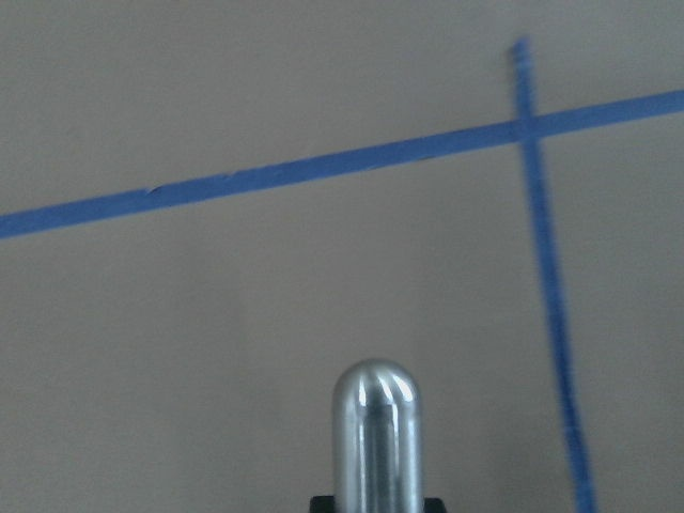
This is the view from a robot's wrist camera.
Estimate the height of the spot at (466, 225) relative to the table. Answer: 0.0 centimetres
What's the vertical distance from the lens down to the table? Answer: 21.9 centimetres
